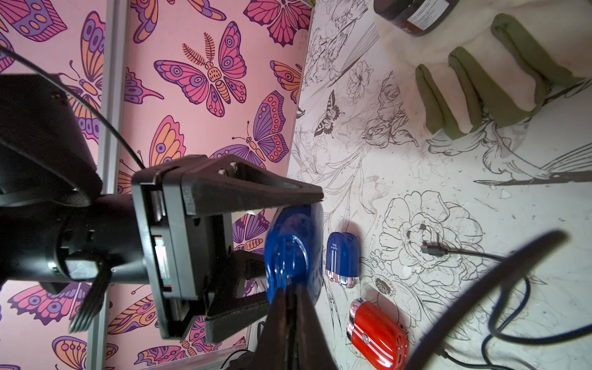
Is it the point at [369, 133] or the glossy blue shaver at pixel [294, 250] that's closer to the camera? The glossy blue shaver at pixel [294, 250]
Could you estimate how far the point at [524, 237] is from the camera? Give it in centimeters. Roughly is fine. 16 centimeters
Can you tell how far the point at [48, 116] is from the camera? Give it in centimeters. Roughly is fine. 12 centimeters
